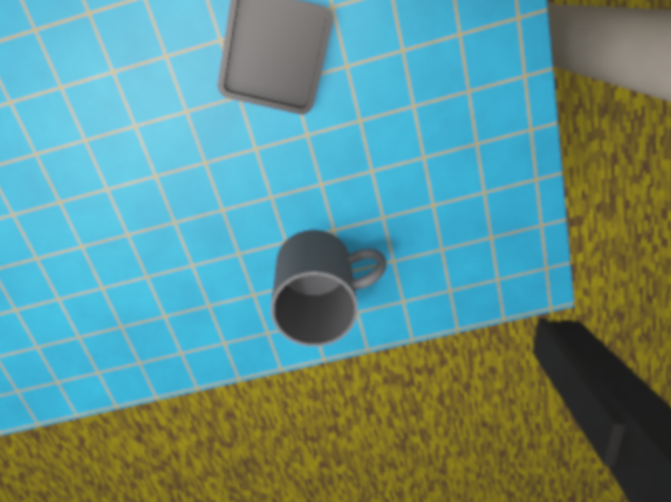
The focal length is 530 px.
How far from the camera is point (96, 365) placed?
0.622m

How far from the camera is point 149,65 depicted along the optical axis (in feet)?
1.558

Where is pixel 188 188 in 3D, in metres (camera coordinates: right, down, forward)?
(-0.150, -0.064, 0.530)

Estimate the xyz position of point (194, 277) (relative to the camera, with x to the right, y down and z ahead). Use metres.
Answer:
(-0.155, 0.028, 0.576)

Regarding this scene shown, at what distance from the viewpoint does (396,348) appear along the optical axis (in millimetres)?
1672

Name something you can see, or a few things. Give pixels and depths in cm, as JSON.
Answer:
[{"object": "mug", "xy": [318, 297], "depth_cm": 58.4}, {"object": "tray", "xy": [274, 50], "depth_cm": 47.2}]

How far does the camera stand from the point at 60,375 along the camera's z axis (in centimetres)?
62.6

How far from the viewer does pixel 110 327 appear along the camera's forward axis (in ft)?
1.968

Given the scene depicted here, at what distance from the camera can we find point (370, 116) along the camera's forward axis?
1.664ft

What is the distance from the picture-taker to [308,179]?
0.532m

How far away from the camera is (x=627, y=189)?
1470 millimetres
